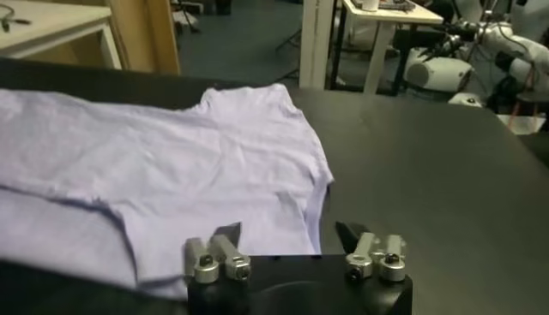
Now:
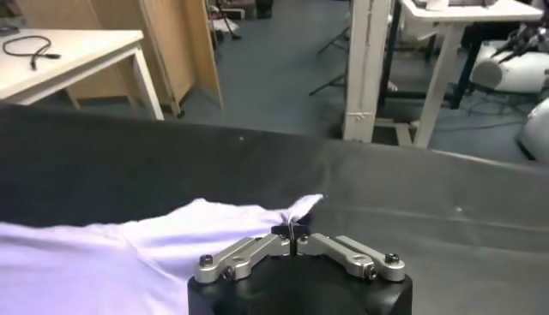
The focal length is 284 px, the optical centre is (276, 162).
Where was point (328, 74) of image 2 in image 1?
[284, 68]
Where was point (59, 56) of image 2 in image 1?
[30, 22]
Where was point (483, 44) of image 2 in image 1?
[412, 50]
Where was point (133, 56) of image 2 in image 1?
[101, 31]
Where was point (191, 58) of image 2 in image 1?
[151, 45]
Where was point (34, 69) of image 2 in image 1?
[7, 31]
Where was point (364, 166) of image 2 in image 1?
[305, 99]
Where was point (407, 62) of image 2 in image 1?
[354, 62]
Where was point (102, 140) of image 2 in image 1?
[100, 83]
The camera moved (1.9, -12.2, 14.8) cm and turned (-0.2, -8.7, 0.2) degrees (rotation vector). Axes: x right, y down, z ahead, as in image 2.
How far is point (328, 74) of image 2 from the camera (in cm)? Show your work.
Match in image 1: (284, 68)
Lens distortion: small
With the camera's turn undone = (284, 68) rotated by (0.2, 8.7, -0.2) degrees = (327, 65)
Shift in y = 65 − 74 = -9 px, too small to triangulate
Depth ≈ 265.5 cm
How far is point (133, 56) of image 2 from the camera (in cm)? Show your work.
Match in image 1: (101, 31)
Lens distortion: small
With the camera's turn undone = (101, 31) rotated by (0.2, 8.7, -0.2) degrees = (155, 40)
Shift in x = 155 − 133 = 22 px
Pixels from centre = 155 − 276 = -121 px
Depth = (focal length × move right − pixels from centre × move ahead) ÷ shift = (284 × 1.9 − (-121) × 14.8) ÷ 22 = (539.6 − (-1790.8)) ÷ 22 = 2330.4 ÷ 22 = 105.9 cm
